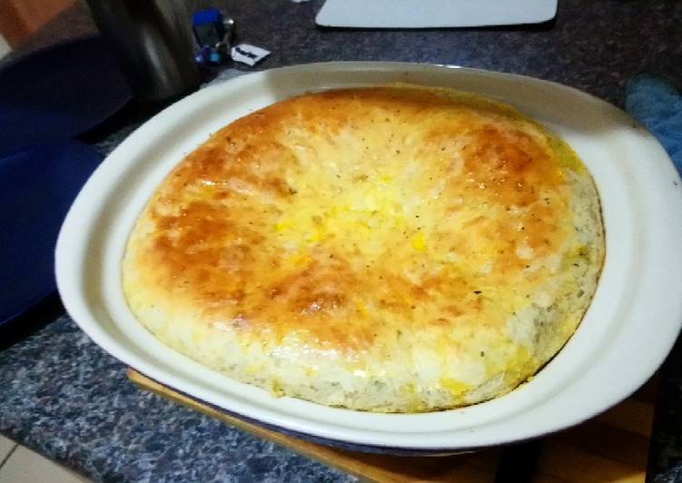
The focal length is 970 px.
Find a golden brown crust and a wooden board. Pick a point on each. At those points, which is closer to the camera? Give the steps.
Golden brown crust: at (360, 218), depth ~ 51.3 cm
Wooden board: at (538, 460), depth ~ 46.2 cm
Comparison: 46.2 < 51.3
Closer: wooden board
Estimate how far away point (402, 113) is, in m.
0.55
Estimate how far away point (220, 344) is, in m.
0.47
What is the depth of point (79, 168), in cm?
65.0
